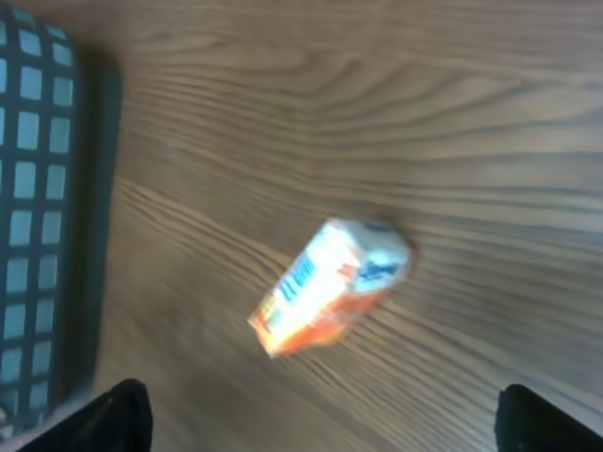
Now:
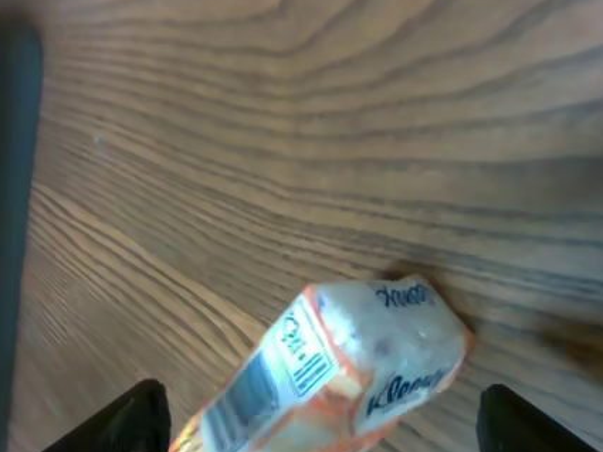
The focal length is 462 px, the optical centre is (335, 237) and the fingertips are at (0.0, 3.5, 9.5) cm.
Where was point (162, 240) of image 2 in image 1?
[224, 213]
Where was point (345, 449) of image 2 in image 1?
[347, 302]
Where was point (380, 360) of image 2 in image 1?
[362, 252]
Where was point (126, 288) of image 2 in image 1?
[197, 246]
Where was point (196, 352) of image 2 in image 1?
[252, 282]
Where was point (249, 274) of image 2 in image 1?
[286, 231]
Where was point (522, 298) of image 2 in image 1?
[442, 231]
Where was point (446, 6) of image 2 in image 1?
[398, 75]
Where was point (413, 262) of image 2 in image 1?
[383, 215]
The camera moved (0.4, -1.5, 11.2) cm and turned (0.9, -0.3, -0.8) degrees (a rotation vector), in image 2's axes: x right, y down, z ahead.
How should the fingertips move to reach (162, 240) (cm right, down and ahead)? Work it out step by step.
In image 1: (224, 213)
Lens distortion: small
Corrected for the turn = (224, 213) rotated by (-0.9, 0.3, 0.8) degrees = (227, 219)
Shift in x = 227 - 162 = 65 px
Pixels from centre = 227 - 335 = -108 px
Depth = (focal length · move right - pixels from centre · move ahead) / shift = (462 · 0.4 - (-108) · 11.2) / 65 = (184.8 - (-1209.6)) / 65 = 1394.4 / 65 = 21.5 cm
Right of the camera = (x - centre x) · depth / focal length = (162 - 335) · 21.5 / 462 = -8.1 cm
Down from the camera = (y - centre y) · depth / focal length = (240 - 237) · 21.5 / 462 = 0.1 cm
From the fingertips = (right, down, depth) - fingertips = (-8.1, 0.1, 21.5) - (0.0, 3.5, 9.5) = (-8.1, -3.4, 12.0) cm
If I closed now, would that point be between the fingertips? no
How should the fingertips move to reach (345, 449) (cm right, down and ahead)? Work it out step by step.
In image 1: (347, 302)
Lens distortion: small
Corrected for the turn = (347, 302) rotated by (-0.9, 0.3, 0.8) degrees = (348, 310)
Shift in y = 310 - 449 = -139 px
Pixels from centre = 310 - 237 = 73 px
Depth = (focal length · move down - pixels from centre · move ahead) / shift = (462 · (-1.5) - 73 · 11.2) / (-139) = (-693 - 817.6) / (-139) = -1510.6 / (-139) = 10.9 cm
Right of the camera = (x - centre x) · depth / focal length = (345 - 335) · 10.9 / 462 = 0.2 cm
Down from the camera = (y - centre y) · depth / focal length = (449 - 237) · 10.9 / 462 = 5.0 cm
From the fingertips = (right, down, depth) - fingertips = (0.2, 5.0, 10.9) - (0.0, 3.5, 9.5) = (0.2, 1.5, 1.4) cm
If I closed now, would that point be between the fingertips? no
